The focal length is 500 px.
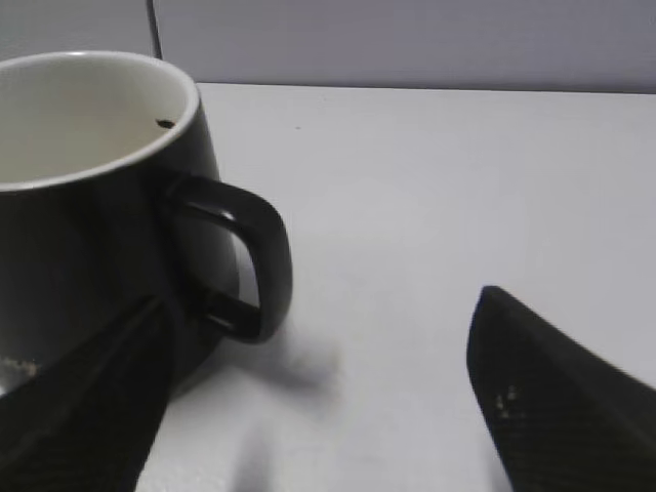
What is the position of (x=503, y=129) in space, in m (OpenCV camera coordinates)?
(0.102, -0.058, 0.298)

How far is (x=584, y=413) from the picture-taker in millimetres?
75

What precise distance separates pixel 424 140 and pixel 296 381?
16.7cm

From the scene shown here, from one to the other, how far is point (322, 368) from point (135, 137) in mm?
103

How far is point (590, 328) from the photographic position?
191 mm

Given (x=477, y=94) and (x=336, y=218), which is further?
(x=477, y=94)

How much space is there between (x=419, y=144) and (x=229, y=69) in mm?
143

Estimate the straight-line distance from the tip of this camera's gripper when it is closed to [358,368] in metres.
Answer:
0.058

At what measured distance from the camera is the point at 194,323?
153mm

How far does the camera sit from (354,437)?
0.156m

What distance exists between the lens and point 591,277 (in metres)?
0.210

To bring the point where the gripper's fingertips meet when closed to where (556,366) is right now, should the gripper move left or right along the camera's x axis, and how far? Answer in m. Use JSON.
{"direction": "right", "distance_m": 0.039}

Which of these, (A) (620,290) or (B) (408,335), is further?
(A) (620,290)

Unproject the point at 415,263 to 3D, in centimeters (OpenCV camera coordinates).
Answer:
(3.6, 1.5, 21.2)

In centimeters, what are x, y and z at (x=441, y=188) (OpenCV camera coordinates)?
(5.6, -2.0, 25.3)

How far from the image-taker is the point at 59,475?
0.071m

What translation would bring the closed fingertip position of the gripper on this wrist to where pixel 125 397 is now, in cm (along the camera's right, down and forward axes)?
(-3.7, 0.6, -2.7)

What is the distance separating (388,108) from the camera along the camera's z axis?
1.025 ft

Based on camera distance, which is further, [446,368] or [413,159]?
[413,159]

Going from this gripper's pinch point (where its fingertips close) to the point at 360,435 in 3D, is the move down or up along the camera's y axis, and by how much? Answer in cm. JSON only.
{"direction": "down", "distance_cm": 3.9}

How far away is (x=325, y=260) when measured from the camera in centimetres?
21.2

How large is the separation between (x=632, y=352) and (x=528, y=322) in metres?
0.111

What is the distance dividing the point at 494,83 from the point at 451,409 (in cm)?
25.5

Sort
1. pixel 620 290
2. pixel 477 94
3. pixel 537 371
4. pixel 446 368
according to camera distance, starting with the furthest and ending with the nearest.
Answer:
pixel 477 94 > pixel 620 290 > pixel 446 368 > pixel 537 371

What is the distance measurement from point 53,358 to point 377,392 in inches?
3.81

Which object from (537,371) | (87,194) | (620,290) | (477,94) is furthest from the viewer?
(477,94)

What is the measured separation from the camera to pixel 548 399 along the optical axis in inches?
3.40
